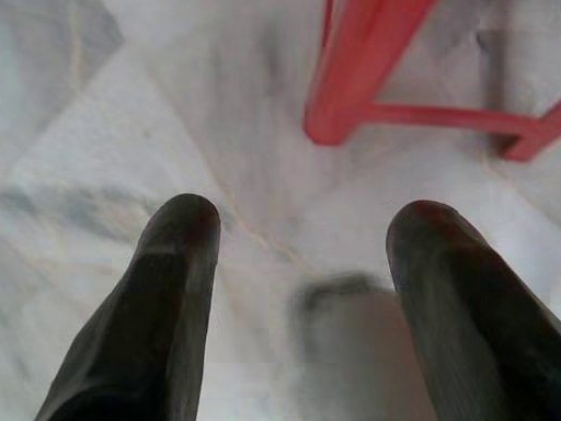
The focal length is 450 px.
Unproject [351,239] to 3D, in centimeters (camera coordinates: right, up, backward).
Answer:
(10.1, -4.2, -64.5)

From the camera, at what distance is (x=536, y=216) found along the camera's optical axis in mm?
643

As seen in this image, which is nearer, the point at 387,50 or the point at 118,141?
the point at 387,50

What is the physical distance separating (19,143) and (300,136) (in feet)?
1.42

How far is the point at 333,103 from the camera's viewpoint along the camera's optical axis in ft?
1.66

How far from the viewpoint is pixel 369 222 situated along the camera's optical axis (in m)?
0.65

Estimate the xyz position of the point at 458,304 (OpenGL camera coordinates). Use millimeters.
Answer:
(28, -15, -71)

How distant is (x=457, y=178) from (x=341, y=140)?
177mm

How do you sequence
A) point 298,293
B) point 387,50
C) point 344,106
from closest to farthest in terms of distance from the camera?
1. point 387,50
2. point 344,106
3. point 298,293

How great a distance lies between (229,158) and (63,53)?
318 mm

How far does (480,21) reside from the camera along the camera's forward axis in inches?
26.17

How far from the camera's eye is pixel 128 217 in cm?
66.0

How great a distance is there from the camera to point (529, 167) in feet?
2.13

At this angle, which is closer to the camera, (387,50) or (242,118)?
(387,50)

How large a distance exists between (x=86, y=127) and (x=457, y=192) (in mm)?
562

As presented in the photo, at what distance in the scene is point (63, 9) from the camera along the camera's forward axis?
0.70m

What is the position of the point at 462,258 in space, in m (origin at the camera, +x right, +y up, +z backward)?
(0.031, -0.008, -0.076)

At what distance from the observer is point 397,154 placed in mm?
652

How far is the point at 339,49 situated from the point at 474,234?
366 mm

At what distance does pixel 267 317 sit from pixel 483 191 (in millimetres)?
359

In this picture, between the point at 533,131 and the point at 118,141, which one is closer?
the point at 533,131

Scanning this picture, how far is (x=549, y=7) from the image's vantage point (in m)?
0.67

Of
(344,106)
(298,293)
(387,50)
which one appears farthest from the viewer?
(298,293)
